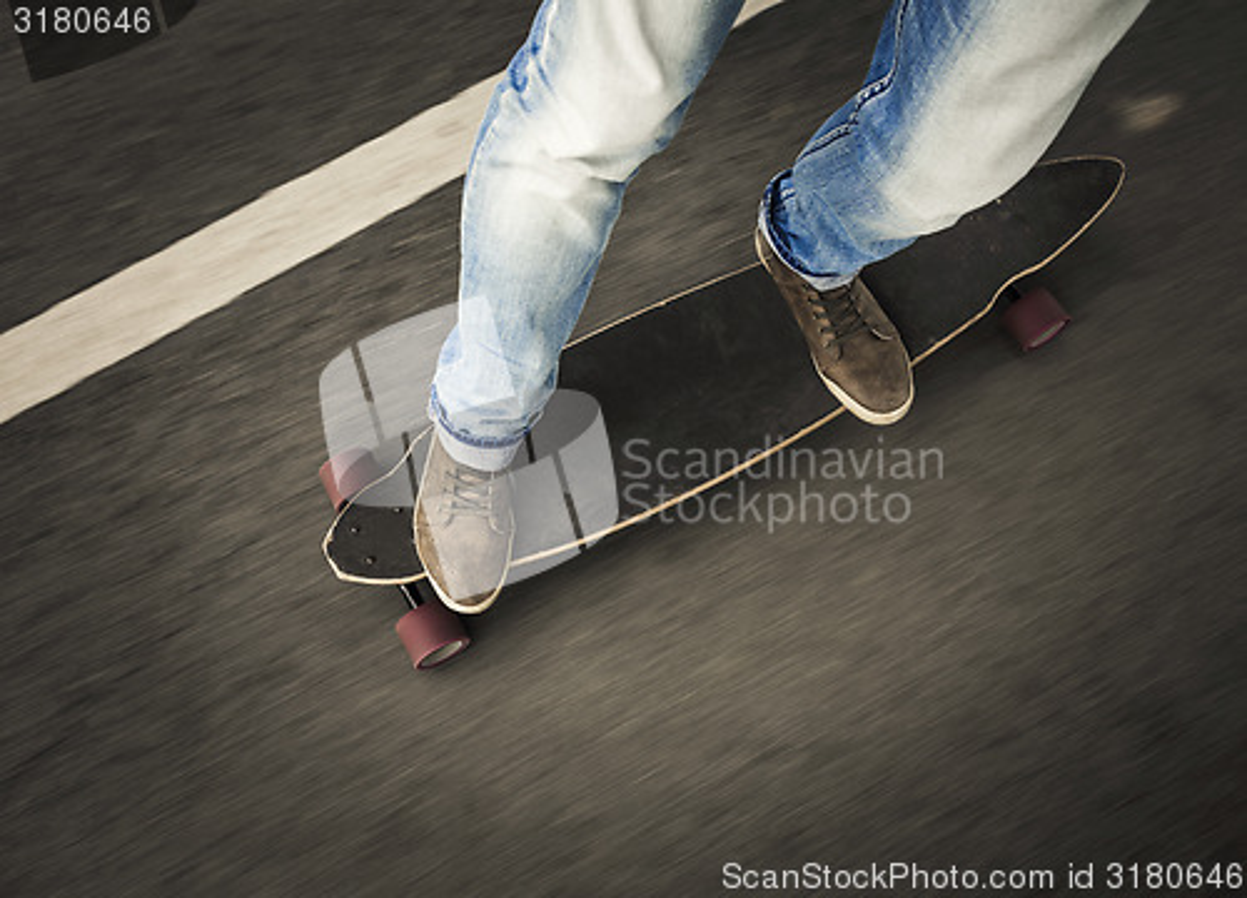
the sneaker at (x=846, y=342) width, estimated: 9cm.
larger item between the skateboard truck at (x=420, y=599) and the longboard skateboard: The longboard skateboard.
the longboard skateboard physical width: 21cm.
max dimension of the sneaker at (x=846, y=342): 26cm.
